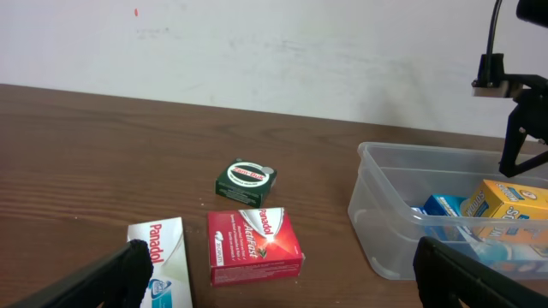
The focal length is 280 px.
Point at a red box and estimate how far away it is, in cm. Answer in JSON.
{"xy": [255, 253], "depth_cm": 26.1}
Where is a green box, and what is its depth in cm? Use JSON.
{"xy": [244, 183], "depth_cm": 35.6}
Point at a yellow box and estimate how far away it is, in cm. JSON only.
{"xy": [501, 200], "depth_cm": 29.9}
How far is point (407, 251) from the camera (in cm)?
26.1
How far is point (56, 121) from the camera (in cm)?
46.8
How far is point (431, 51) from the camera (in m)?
0.568
